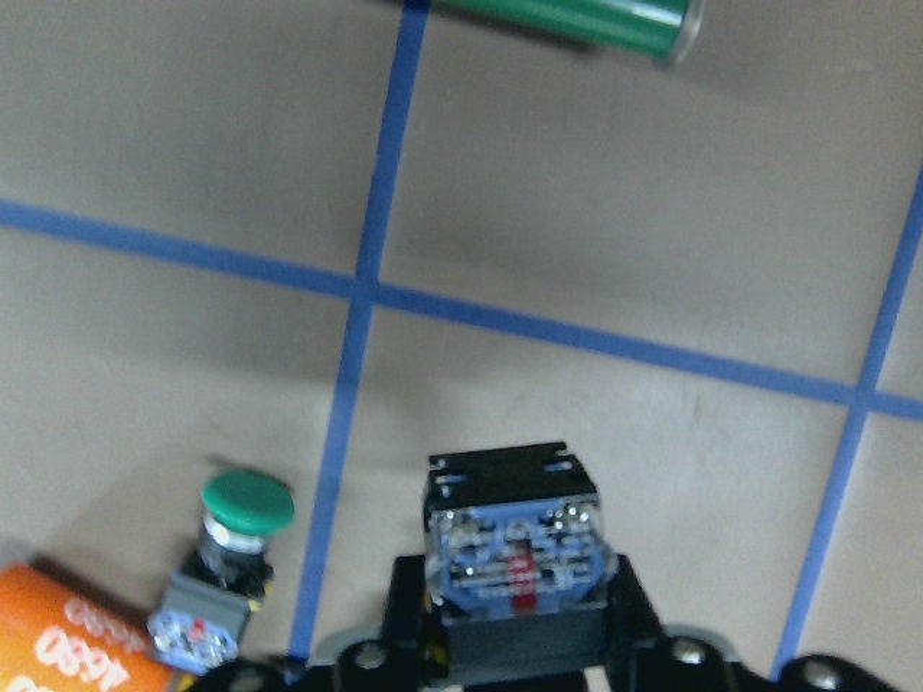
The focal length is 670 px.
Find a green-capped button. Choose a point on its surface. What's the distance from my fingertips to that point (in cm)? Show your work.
Where the fingertips would meet: pixel (516, 588), depth ~ 16.0 cm
Green-capped button: pixel (248, 500), depth ~ 30.2 cm
Ahead = object depth - fingertip depth = 30.2 - 16.0 = 14.2 cm
Right of the fingertips ~ -11.1 cm
Down from the fingertips ~ 1.2 cm
Straight-line distance = sqrt(ahead**2 + right**2 + down**2) = sqrt(14.2**2 + (-11.1)**2 + 1.2**2) = 18.1 cm
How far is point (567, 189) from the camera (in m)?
0.284
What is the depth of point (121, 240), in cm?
28.8
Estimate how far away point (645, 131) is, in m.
0.288
